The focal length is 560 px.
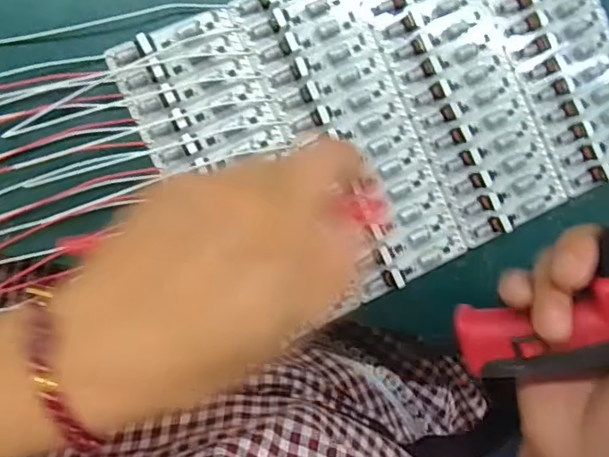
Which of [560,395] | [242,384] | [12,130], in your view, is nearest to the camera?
[560,395]

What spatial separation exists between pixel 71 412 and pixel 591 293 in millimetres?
209

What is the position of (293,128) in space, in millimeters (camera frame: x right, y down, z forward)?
(-6, -60, 323)

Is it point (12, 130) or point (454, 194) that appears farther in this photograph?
point (454, 194)

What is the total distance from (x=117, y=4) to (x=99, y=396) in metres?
0.22

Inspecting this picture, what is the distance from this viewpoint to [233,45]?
0.32m

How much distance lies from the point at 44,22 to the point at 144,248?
0.18 meters

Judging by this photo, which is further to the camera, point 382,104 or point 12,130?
point 382,104

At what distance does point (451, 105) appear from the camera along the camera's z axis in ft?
1.08

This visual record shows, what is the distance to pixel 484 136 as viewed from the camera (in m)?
0.34

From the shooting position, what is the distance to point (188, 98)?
0.32 m

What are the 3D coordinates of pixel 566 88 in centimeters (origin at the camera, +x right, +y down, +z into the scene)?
(16.4, -8.8, 33.9)

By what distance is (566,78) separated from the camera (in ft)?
1.11

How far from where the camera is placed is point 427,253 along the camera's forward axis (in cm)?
34.2

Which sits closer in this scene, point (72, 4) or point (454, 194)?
point (72, 4)

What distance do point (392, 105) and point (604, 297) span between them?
0.525 feet

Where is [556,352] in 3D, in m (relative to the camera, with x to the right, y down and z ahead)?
(0.112, 0.054, 0.250)

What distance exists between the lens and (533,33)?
1.109 feet

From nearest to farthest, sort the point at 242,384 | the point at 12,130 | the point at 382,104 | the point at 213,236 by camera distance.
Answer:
the point at 213,236, the point at 12,130, the point at 382,104, the point at 242,384

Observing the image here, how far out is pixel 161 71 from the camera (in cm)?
29.9

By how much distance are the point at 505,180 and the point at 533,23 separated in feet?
0.33

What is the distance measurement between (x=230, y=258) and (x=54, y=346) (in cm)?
6.4

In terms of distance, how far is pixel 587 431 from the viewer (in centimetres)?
25.4
